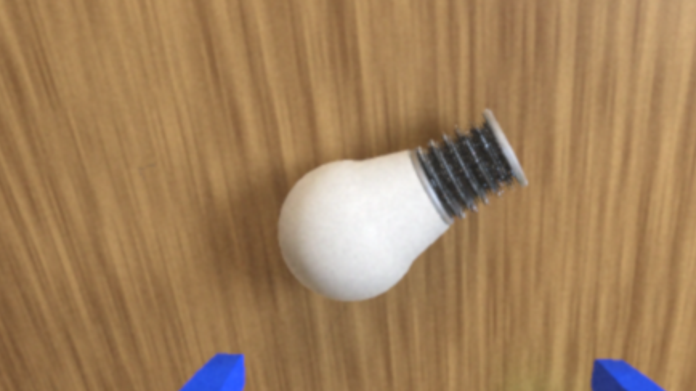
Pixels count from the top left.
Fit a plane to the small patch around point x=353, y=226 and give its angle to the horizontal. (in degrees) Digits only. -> 29
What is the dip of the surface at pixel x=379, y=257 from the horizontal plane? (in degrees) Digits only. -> 26
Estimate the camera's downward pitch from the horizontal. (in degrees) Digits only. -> 67
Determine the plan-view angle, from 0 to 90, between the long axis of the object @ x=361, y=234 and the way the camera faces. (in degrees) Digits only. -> 54
